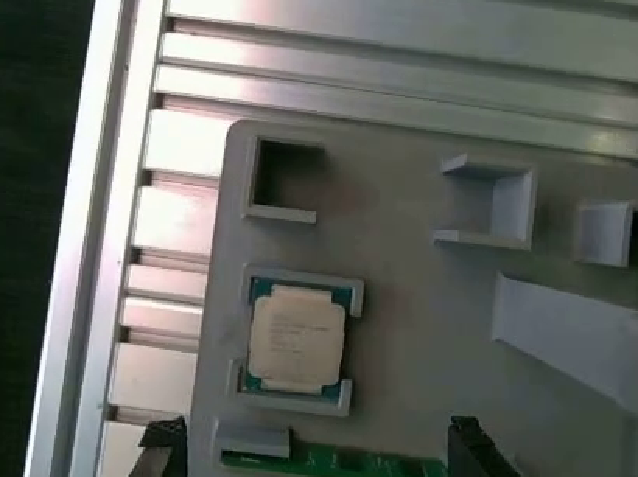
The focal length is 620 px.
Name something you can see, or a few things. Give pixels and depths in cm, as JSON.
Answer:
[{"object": "cpu", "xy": [297, 337], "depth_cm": 29.2}, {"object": "long green memory stick", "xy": [366, 466], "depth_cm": 29.6}, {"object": "grey moulded plastic fixture tray", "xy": [436, 280], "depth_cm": 31.1}]

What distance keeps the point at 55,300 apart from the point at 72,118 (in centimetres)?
90.8

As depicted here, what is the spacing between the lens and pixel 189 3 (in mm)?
305

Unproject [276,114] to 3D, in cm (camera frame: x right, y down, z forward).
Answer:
(-2.2, -6.4, 31.2)

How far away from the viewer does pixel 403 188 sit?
309 mm

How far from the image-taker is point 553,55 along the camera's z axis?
31.7 cm

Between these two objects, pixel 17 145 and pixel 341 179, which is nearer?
pixel 341 179

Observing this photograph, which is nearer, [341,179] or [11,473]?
[341,179]

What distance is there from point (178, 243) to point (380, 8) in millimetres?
158

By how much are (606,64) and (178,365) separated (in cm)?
26.6

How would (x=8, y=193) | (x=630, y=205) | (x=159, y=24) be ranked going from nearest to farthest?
(x=630, y=205) → (x=159, y=24) → (x=8, y=193)

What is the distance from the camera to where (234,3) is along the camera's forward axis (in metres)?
0.306

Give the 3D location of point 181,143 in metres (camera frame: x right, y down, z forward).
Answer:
(-0.070, -0.048, 0.308)

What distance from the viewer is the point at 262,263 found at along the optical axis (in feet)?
1.000

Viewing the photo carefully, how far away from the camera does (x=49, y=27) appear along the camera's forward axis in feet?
3.627

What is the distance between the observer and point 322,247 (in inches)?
12.08

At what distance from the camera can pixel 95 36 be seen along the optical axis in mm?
302

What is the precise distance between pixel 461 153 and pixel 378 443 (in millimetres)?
149
